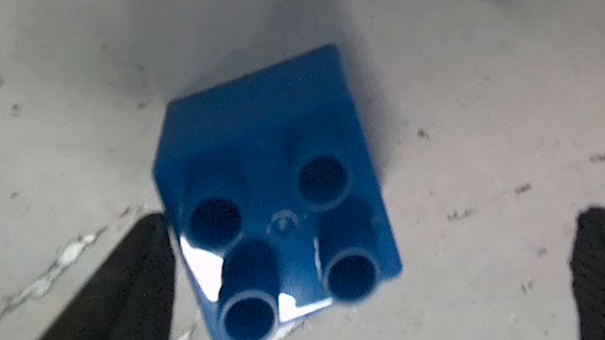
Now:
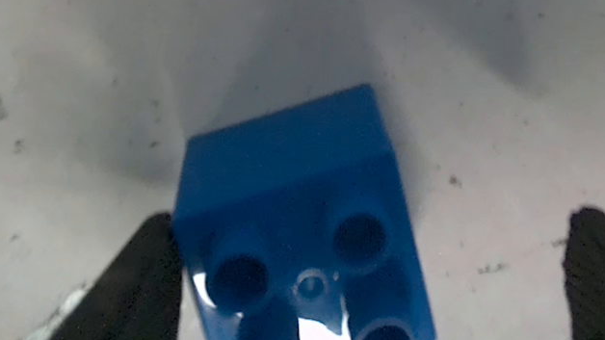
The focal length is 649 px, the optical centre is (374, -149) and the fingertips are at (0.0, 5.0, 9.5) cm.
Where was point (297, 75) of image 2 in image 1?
[270, 38]
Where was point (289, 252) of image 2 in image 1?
[260, 195]
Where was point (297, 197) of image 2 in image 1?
[265, 143]
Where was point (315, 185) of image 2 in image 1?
[282, 132]
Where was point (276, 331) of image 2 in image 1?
[253, 266]
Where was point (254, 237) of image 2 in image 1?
[227, 182]
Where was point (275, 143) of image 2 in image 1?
[251, 100]
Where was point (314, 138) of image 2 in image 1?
[283, 93]
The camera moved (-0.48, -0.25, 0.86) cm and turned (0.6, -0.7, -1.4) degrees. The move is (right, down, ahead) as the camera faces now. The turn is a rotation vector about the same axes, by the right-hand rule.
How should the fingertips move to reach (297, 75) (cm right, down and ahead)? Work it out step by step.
Match in image 1: (270, 38)
Lens distortion: small
With the camera's turn undone = (270, 38) rotated by (-0.6, 0.7, 1.4) degrees = (273, 43)
Disparity in y = 43 - 75 = -32 px
Pixels from centre = 43 - (-149) = 192 px
Depth = (focal length * move down - pixels from centre * move ahead) / disparity = (649 * (-0.25) - 192 * 0.86) / (-32) = (-162.25 - 165.12) / (-32) = -327.37 / (-32) = 10.2 cm
Right of the camera ≈ -1.2 cm
Down from the camera ≈ 3.3 cm
Offset = (right, down, depth) - fingertips = (-1.2, 3.3, 10.2) - (0.0, 5.0, 9.5) = (-1.2, -1.7, 0.7) cm
Would closing now pinch that exact spot? maybe
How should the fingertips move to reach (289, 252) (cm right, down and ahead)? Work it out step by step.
Match in image 1: (260, 195)
Lens distortion: small
With the camera's turn undone = (260, 195) rotated by (-0.6, 0.7, 1.4) degrees = (259, 200)
Disparity in y = 200 - 252 = -52 px
Pixels from centre = 200 - (-149) = 349 px
Depth = (focal length * move down - pixels from centre * move ahead) / disparity = (649 * (-0.25) - 349 * 0.86) / (-52) = (-162.25 - 300.14) / (-52) = -462.39 / (-52) = 8.9 cm
Right of the camera ≈ -1.2 cm
Down from the camera ≈ 5.1 cm
Offset = (right, down, depth) - fingertips = (-1.2, 5.1, 8.9) - (0.0, 5.0, 9.5) = (-1.2, 0.1, -0.6) cm
Would closing now pinch that exact spot? yes
